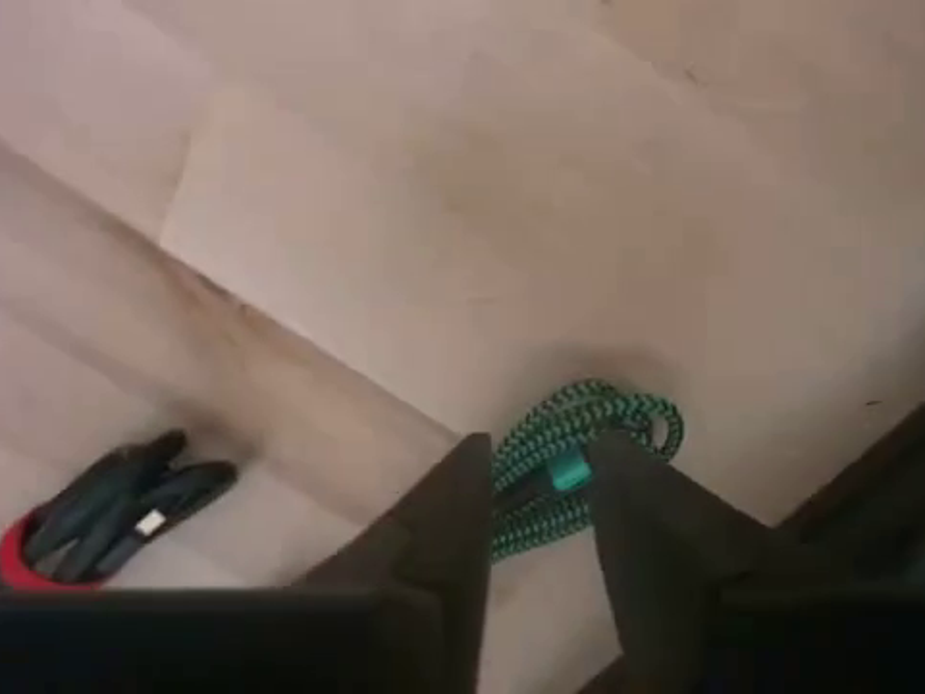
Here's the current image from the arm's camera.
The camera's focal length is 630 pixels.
Would the hand remain short of the red strap following a 3 in forward move along its axis?
Answer: no
right of the claw: the red strap?
Answer: no
What vertical offset, in the gripper frame, lies between the red strap and the gripper's approach axis (inches)?
Answer: 2.5 in down
